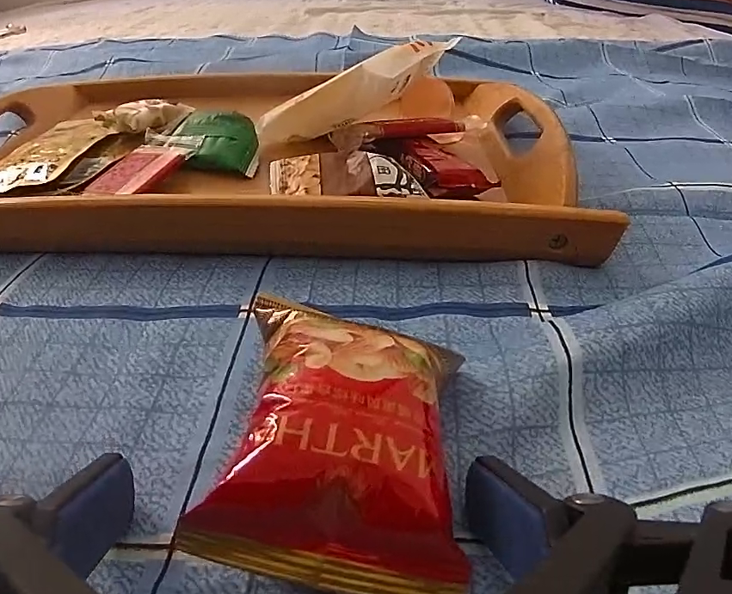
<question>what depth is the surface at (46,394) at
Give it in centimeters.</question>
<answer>18.3 cm</answer>
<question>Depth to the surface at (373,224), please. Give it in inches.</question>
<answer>10.1 in</answer>
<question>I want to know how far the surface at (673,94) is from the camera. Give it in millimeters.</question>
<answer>532 mm</answer>
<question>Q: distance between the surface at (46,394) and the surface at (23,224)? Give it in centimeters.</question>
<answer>11.1 cm</answer>
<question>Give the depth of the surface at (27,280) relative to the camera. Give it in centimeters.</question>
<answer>24.3 cm</answer>
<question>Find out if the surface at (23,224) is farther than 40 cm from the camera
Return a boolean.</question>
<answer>false</answer>
